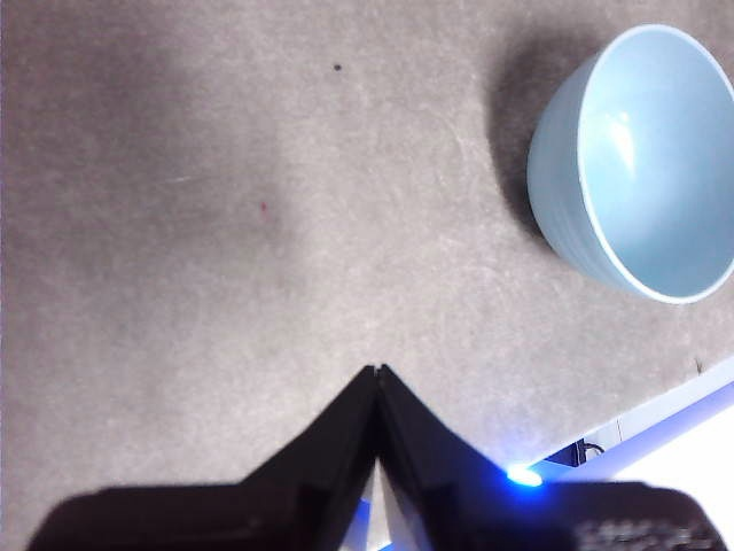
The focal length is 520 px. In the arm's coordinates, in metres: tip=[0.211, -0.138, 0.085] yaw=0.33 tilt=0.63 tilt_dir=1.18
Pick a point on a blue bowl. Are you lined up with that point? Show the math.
Blue bowl: at (631, 161)
Going straight down, the gripper lands at: (289, 363)
Gap right in the picture ≈ 0.184 m
Gap up in the picture ≈ 0.102 m
Picture right, in the arm's axes = (cos(yaw), sin(yaw)) = (cos(0.33), sin(0.33)) = (0.946, 0.324)
Picture up, in the arm's axes = (-sin(yaw), cos(yaw)) = (-0.324, 0.946)
Move = gap right × picture right + gap up × picture up = 0.184 × (0.946, 0.324) + 0.102 × (-0.324, 0.946) = (0.141, 0.156) m
Target = tip + move = (0.211, -0.138) + (0.141, 0.156) = (0.352, 0.018) m
Distance to move = √(0.141² + 0.156²) = 0.210 m
Lined up (within 0.02 m)? 0.210 ≥ 0.02, so no
